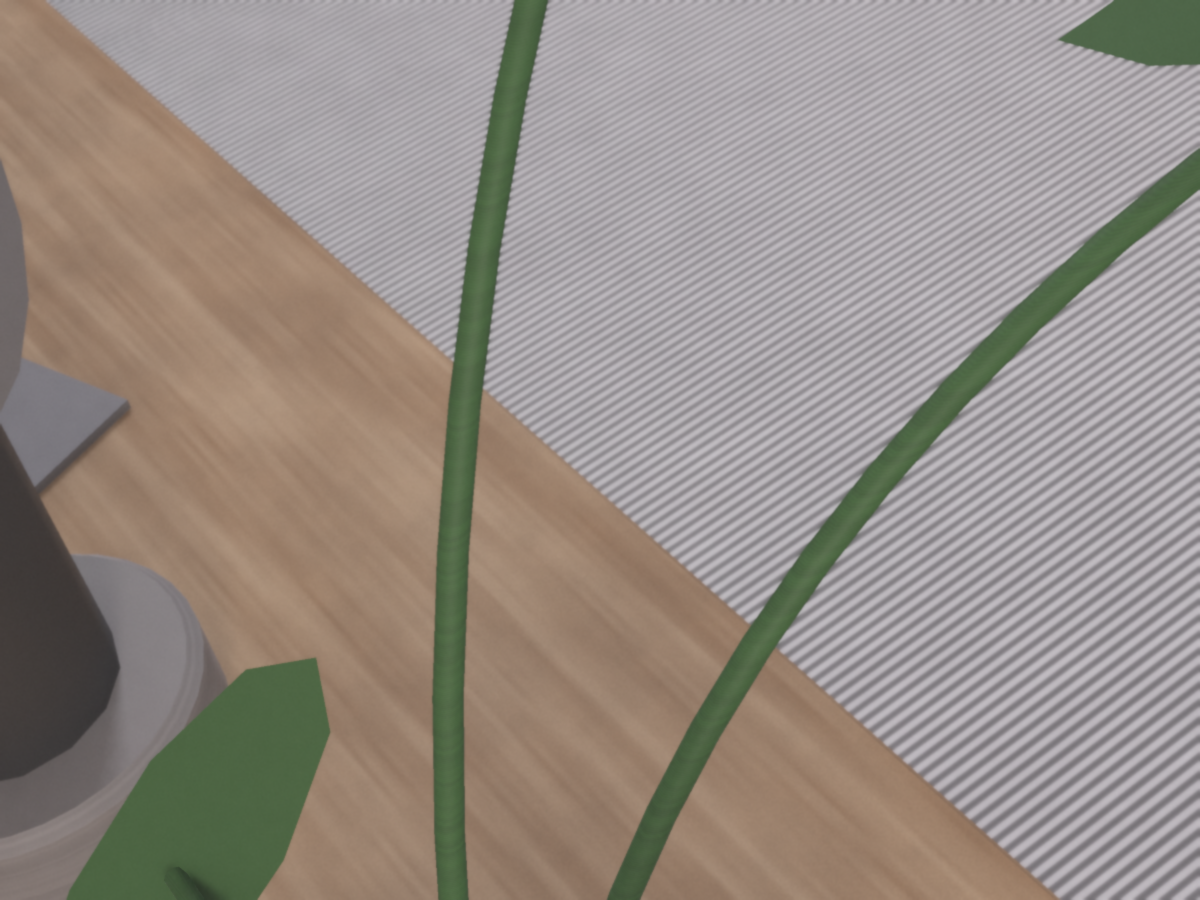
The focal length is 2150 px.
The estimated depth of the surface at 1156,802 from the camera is 1.514 meters.
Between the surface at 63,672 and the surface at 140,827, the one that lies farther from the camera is the surface at 63,672.
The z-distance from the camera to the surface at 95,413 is 0.762 meters.
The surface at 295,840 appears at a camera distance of 0.614 meters.
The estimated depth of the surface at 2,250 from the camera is 0.540 meters.
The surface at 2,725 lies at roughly 0.590 meters from the camera.
